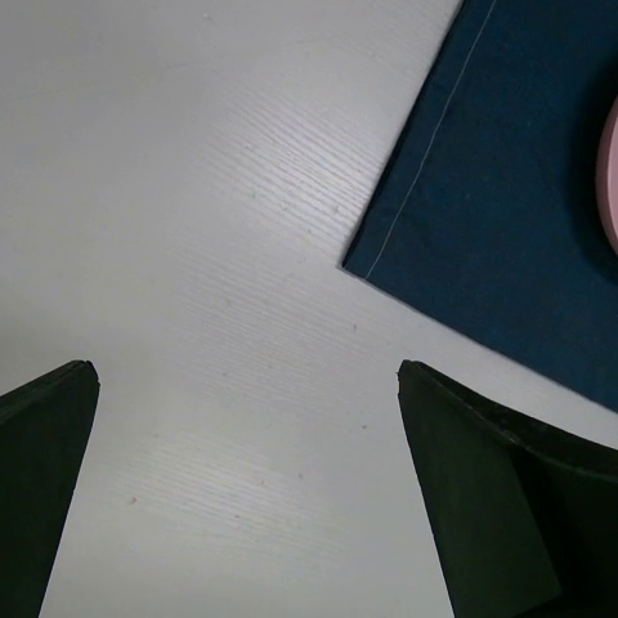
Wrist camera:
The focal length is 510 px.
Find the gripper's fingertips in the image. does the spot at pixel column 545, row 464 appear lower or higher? lower
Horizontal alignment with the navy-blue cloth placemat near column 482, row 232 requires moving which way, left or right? right
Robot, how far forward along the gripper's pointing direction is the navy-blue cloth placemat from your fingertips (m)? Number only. 0.190
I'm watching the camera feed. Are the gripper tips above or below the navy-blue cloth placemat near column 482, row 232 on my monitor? below
